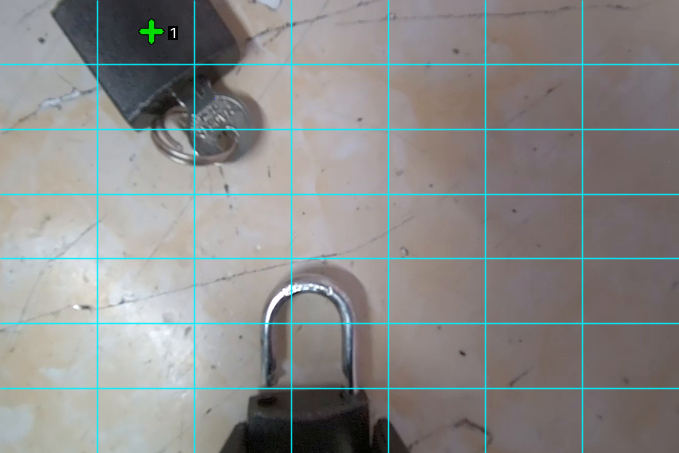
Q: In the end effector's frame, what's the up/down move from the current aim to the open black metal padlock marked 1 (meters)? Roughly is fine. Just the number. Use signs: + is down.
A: -0.09
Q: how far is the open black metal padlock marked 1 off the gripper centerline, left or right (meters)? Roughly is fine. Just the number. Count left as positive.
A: 0.03
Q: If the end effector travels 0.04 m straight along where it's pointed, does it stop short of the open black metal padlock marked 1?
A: no
